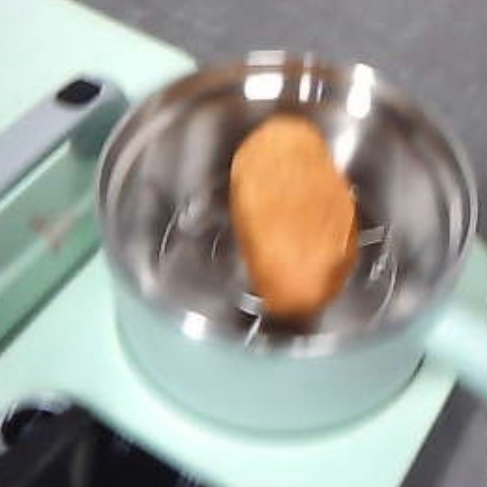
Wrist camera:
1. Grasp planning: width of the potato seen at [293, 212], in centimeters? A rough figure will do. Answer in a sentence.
The potato seen at [293, 212] is approximately 5 cm in width.
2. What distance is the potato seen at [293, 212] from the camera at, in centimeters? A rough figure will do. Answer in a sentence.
Measured from the camera, the potato seen at [293, 212] is 34 cm away.
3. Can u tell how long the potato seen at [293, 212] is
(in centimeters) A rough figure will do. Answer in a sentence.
At full length, the potato seen at [293, 212] measures close to 9 cm.
